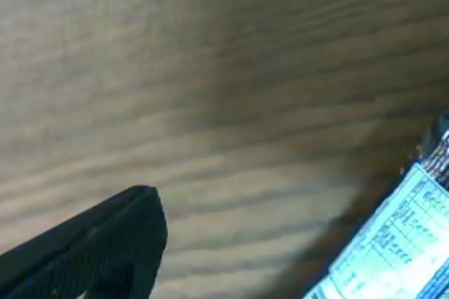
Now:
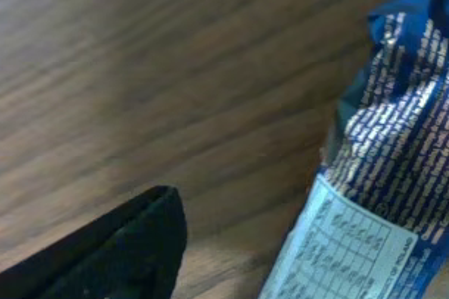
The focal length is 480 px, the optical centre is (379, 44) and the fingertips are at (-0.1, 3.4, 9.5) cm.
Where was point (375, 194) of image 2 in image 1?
out of view
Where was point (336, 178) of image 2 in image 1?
[430, 168]
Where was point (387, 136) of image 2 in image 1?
out of view
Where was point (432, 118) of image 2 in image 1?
out of view
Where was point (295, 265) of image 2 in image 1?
[389, 221]
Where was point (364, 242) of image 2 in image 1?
[442, 214]
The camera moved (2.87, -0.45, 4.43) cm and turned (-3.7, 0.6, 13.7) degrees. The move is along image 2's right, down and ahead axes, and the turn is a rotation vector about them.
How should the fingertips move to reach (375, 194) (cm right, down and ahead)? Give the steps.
Match in image 1: out of view, so can't triangulate
Depth by eye: about 9.2 cm
Right of the camera = (x - centre x) * depth / focal length = (375 - 379) * 9.2 / 480 = -0.1 cm
Down from the camera = (y - centre y) * depth / focal length = (194 - 44) * 9.2 / 480 = 2.9 cm
From the fingertips = (right, down, depth) - fingertips = (-0.1, 2.9, 9.2) - (-0.1, 3.4, 9.5) = (0.0, -0.5, -0.3) cm
Would closing now pinch that exact spot? yes
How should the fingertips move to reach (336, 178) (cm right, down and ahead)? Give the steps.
Match in image 1: (430, 168)
Lens distortion: small
Corrected for the turn = (430, 168) rotated by (3.7, -0.6, -13.7) degrees = (448, 121)
Parallax in x = 448 - 336 = 112 px
Pixels from centre = 448 - 379 = 69 px
Depth = (focal length * move right - pixels from centre * move ahead) / parallax = (480 * 2.87 - 69 * 4.43) / 112 = (1377.6 - 305.67) / 112 = 1071.93 / 112 = 9.6 cm
Right of the camera = (x - centre x) * depth / focal length = (336 - 379) * 9.6 / 480 = -0.9 cm
Down from the camera = (y - centre y) * depth / focal length = (178 - 44) * 9.6 / 480 = 2.7 cm
From the fingertips = (right, down, depth) - fingertips = (-0.9, 2.7, 9.6) - (-0.1, 3.4, 9.5) = (-0.8, -0.7, 0.1) cm
Would closing now pinch that exact spot? yes
